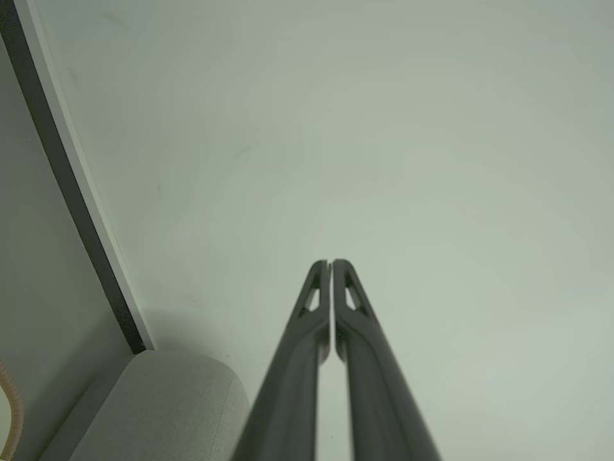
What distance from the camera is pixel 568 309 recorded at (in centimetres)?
71.5

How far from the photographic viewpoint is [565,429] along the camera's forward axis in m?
0.956

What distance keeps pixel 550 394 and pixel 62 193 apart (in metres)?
1.385

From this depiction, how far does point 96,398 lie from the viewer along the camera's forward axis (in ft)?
1.970

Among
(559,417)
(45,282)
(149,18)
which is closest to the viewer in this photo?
(149,18)

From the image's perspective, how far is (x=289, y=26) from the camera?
488mm

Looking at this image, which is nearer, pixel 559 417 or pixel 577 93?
pixel 577 93

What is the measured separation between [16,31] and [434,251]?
2.774ft

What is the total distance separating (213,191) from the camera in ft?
2.045

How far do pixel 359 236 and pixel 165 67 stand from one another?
46.4cm

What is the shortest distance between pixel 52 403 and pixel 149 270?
12.18 inches

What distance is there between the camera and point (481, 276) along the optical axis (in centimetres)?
68.9

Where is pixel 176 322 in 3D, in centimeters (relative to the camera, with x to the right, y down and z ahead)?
(-33.3, 23.5, 79.8)

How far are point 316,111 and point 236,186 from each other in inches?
8.18

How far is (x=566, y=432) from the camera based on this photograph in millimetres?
965

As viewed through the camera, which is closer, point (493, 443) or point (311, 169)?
point (311, 169)

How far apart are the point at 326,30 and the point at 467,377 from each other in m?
0.930

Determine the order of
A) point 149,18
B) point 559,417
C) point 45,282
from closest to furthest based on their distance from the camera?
point 149,18 → point 45,282 → point 559,417

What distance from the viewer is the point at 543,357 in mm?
798

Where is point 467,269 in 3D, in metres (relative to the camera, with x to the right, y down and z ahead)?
(0.365, 0.088, 0.681)

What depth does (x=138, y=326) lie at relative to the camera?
79.3cm

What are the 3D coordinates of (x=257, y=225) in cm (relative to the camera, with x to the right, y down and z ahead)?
(-10.2, -1.1, 65.4)
